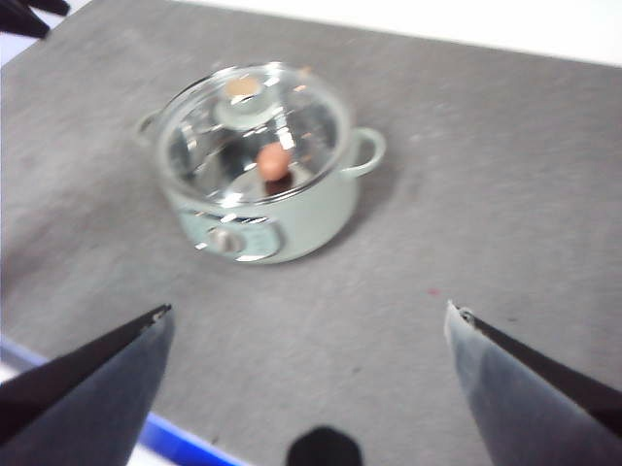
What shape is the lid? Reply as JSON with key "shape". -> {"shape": "round"}
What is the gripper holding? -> nothing
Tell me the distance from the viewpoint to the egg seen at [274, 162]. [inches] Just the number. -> 21.8
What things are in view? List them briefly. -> pot with clear lid, egg, grey surface, blue strip, gripper fingers
